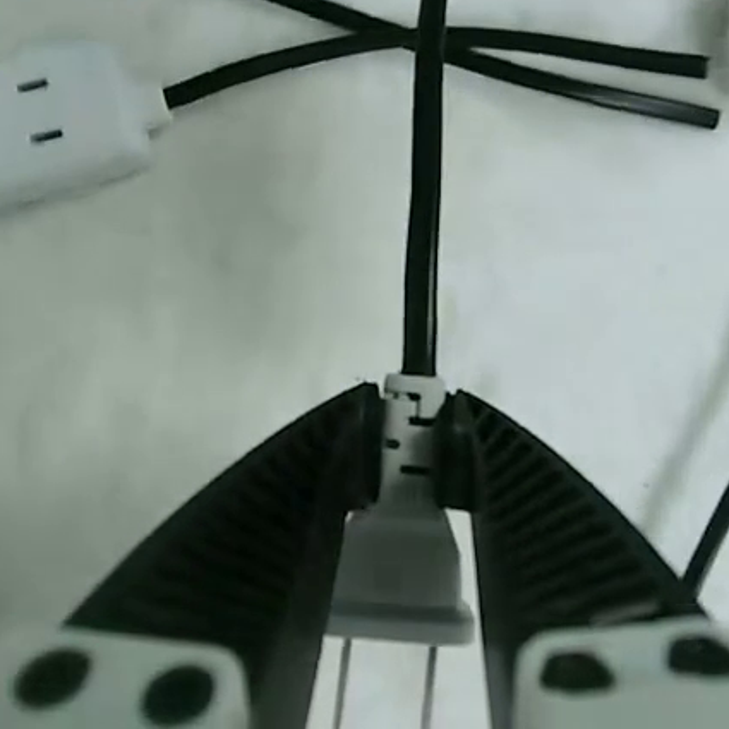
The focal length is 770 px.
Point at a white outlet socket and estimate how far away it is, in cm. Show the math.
Position in the image: (19, 131)
Endpoints: (14, 55), (54, 195)
Apparent size = sqrt((54 - 14)^2 + (195 - 55)^2) = 146 px
Physical size: about 3.4 cm
Depth = focal length * physical size / apparent size = 770 * 3.4 / 146 = 17.9 cm
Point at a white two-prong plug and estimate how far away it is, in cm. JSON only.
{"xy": [397, 549], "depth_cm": 13.1}
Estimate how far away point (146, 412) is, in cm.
19.1
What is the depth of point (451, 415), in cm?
12.9
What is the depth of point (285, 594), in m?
0.087
